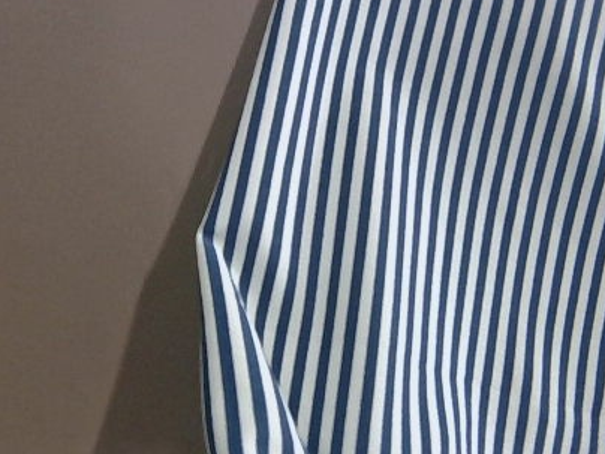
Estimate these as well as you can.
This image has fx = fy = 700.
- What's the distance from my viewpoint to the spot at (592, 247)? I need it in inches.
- Close to 9.0 inches.
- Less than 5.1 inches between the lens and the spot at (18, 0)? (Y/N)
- N
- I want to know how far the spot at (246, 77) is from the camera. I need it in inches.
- Roughly 8.3 inches.
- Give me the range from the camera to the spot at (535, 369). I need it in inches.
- Somewhere near 8.9 inches.
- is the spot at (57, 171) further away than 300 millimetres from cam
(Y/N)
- N
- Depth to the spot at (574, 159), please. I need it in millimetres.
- Somewhere near 228 millimetres.
